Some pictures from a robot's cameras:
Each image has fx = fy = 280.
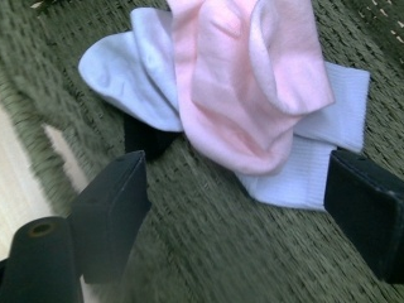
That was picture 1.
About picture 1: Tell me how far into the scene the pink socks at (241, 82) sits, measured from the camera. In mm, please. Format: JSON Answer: {"answer_mm": 169}
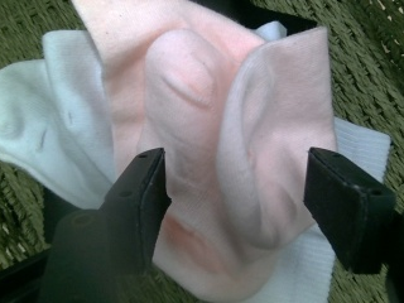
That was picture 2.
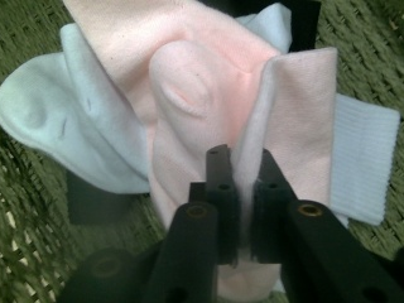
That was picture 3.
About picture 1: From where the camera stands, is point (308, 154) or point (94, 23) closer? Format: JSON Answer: {"answer": "point (308, 154)"}
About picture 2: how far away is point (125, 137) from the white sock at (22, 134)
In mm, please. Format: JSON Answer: {"answer_mm": 69}
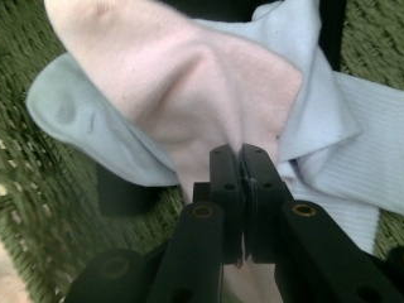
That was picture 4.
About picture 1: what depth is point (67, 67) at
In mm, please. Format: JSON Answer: {"answer_mm": 241}
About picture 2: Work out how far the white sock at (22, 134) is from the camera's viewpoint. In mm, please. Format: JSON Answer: {"answer_mm": 148}
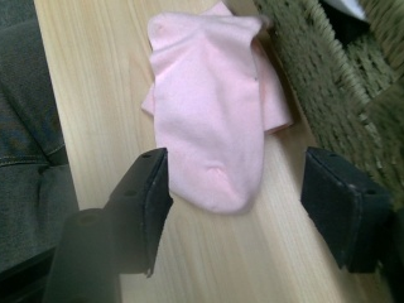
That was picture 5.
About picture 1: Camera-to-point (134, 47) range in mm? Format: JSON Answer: {"answer_mm": 203}
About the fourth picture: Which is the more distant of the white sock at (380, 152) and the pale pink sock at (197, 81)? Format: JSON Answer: {"answer": "white sock"}
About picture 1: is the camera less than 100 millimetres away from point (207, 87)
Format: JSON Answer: {"answer": false}
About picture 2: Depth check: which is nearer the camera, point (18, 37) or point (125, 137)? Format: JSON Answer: {"answer": "point (125, 137)"}
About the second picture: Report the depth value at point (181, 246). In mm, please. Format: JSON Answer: {"answer_mm": 104}
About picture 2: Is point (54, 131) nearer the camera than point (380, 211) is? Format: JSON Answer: {"answer": false}
